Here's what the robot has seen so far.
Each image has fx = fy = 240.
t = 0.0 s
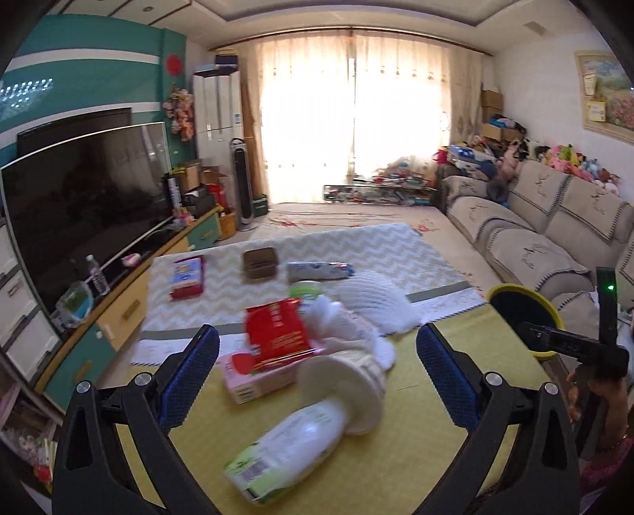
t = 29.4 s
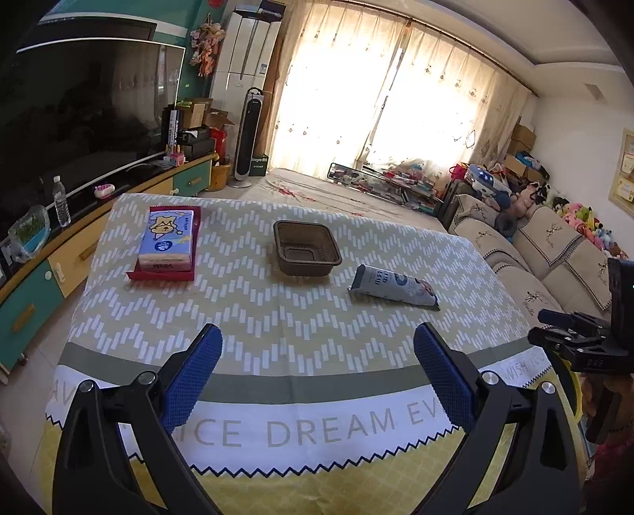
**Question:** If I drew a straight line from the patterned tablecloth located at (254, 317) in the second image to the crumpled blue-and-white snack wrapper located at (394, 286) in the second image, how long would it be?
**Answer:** 14.6 centimetres

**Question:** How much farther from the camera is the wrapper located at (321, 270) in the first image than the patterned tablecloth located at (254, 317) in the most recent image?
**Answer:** 23.4 centimetres

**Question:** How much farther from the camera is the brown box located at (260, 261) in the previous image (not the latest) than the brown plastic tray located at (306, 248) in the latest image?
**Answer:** 16.5 centimetres

